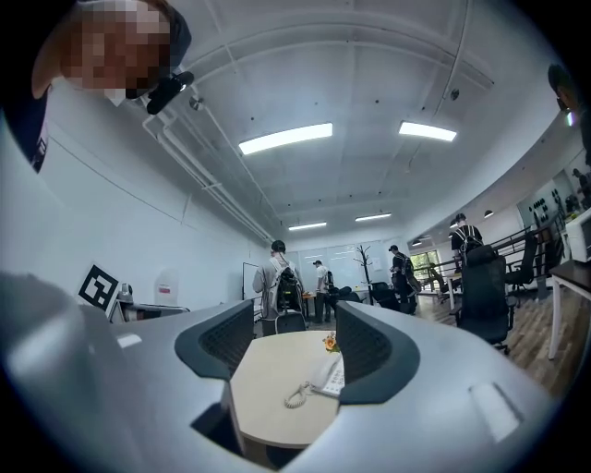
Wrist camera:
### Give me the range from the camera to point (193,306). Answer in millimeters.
1858 millimeters.

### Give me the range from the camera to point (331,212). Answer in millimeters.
5119 millimeters.

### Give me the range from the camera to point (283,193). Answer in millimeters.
4123 millimeters.

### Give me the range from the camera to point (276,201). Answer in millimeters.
4511 millimeters.

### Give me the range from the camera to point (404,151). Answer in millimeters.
2626 millimeters.

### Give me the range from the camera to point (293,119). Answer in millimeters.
2032 millimeters.

